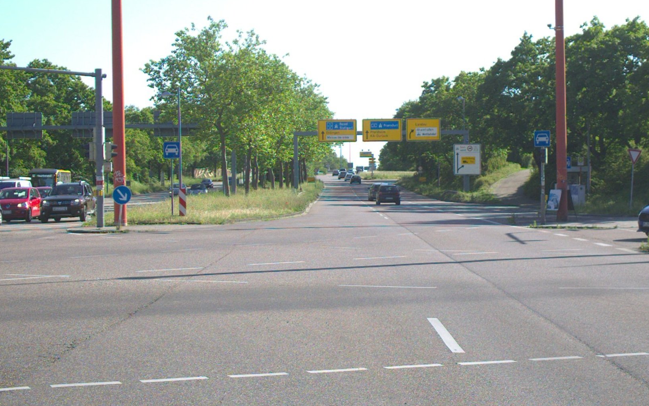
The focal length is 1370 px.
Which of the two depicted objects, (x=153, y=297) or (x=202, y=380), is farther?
(x=153, y=297)

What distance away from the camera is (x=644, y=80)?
72.2 metres

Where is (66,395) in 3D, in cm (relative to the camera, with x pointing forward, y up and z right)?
(1009, -141, -190)

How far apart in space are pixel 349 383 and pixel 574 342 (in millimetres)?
3534

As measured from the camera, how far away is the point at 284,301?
17.8 m

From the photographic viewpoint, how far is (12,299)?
58.9ft

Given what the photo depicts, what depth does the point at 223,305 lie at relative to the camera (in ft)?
56.1

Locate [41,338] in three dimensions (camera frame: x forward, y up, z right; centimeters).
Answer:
(1354, -133, -280)

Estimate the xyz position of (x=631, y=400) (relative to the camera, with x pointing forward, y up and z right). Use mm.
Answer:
(10011, -1432, 2242)

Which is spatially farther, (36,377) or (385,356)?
(385,356)

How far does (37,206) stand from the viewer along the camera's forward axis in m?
56.9

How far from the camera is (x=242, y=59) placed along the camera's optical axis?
7970 centimetres

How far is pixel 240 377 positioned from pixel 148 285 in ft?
31.4

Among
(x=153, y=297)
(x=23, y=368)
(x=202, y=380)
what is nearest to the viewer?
(x=202, y=380)

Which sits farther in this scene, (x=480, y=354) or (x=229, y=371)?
(x=480, y=354)

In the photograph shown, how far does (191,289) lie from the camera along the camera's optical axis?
1958cm

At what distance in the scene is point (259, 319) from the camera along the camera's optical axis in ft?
50.8

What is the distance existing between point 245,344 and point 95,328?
7.34 ft

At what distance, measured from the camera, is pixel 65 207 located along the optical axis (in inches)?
2128

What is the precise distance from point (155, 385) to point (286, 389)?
104 cm

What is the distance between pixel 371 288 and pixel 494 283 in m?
2.02

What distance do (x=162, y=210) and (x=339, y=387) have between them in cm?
4203

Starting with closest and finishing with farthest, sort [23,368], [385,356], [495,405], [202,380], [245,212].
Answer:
[495,405] → [202,380] → [23,368] → [385,356] → [245,212]
